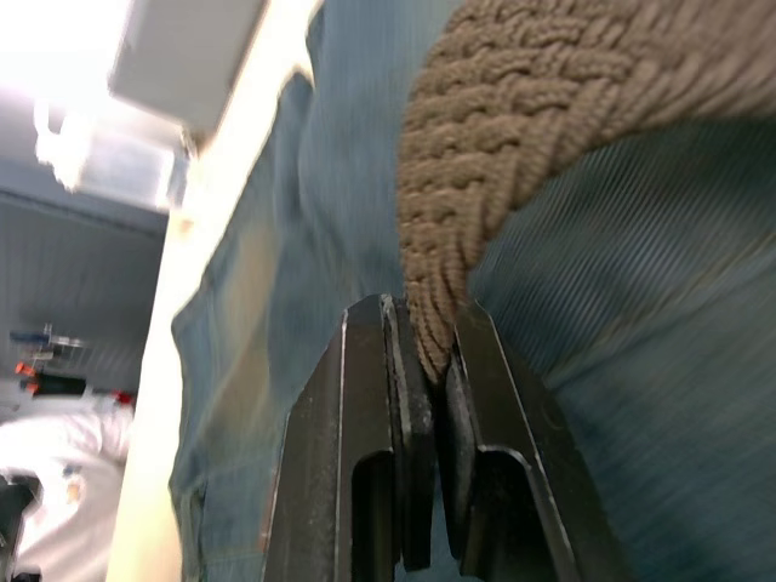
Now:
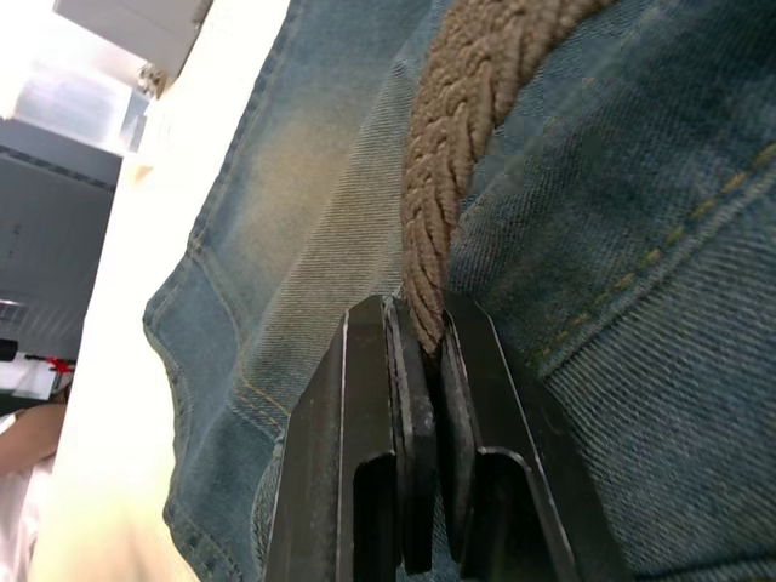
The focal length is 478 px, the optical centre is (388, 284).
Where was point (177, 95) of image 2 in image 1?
[213, 156]
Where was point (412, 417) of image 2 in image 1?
on the gripper
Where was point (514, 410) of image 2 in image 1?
on the gripper
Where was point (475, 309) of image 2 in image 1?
on the gripper
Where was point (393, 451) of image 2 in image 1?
on the gripper
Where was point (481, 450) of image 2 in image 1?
on the gripper
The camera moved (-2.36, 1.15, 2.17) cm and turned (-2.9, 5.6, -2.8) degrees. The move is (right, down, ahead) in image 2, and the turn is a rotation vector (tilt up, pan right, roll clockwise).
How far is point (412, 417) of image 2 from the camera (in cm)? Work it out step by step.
Same point in image 1: it moves with the camera, so can't triangulate
Estimated depth ≈ 6.2 cm
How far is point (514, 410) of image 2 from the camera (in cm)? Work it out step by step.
Same point in image 1: it moves with the camera, so can't triangulate
Estimated depth ≈ 6.2 cm
